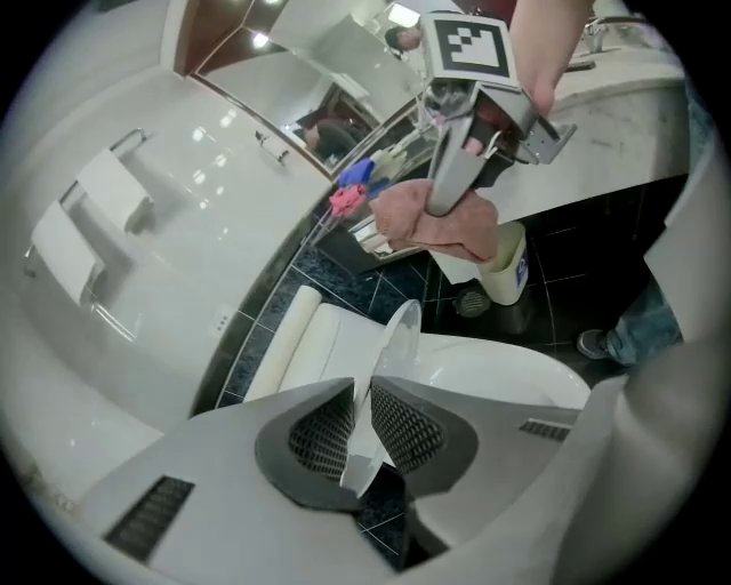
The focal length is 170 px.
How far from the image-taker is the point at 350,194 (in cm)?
58.7

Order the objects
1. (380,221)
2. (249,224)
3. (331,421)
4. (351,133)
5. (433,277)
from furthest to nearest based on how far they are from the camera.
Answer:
(433,277) > (351,133) > (249,224) > (380,221) > (331,421)

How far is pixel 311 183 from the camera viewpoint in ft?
2.234

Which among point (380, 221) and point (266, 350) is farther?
point (266, 350)

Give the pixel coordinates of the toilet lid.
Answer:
(394, 343)

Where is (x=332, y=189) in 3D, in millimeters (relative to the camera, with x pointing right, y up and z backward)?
(-139, 483, -753)

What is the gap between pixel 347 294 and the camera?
0.729 meters

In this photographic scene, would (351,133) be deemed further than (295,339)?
Yes

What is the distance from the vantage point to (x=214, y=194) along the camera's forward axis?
16.84 inches

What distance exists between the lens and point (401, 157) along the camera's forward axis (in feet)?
1.678

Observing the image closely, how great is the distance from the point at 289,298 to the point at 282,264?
122 millimetres

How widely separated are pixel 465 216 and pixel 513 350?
34.6 cm

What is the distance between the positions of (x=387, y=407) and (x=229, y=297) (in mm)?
549

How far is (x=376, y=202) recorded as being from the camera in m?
0.157

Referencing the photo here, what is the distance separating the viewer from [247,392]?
1.330ft

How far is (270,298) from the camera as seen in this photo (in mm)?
525

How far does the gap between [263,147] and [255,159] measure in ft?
0.186

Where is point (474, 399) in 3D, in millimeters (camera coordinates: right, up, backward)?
(53, -52, -65)
